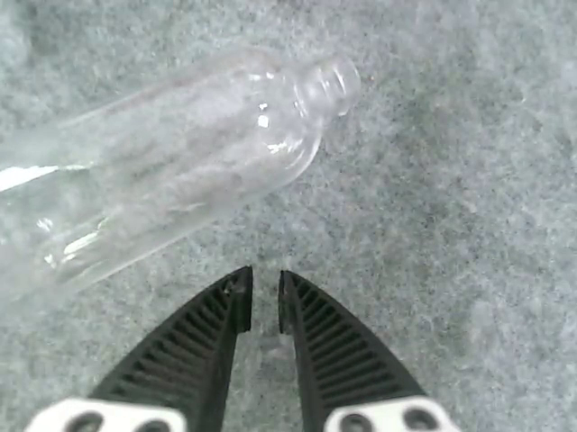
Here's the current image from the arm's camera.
How far is the surface at (464,83) away from the surface at (22,90)? A rough figure will do.
=> They're about 15 centimetres apart.
How far does the camera sit from the surface at (385,18)? A rough figure will do.
=> Its depth is about 15 centimetres.
Who is nearer to the camera, the surface at (500,338) or the surface at (81,331)?
=> Pretty sure it's the surface at (81,331).
Which one is closer to the lens, the surface at (384,415) or the surface at (37,209), in this image?
=> The surface at (384,415) is nearer.
Of the surface at (464,83) and the surface at (22,90), which is a longer way from the camera?
=> The surface at (464,83) is deeper.
what is distance between the surface at (81,331) and the surface at (385,18)
A rough figure will do.
=> About 15 centimetres, straight-line.
What's the 3D distance the surface at (37,209) to the surface at (500,338)? A rough figure will do.
=> The distance is about 16 centimetres.
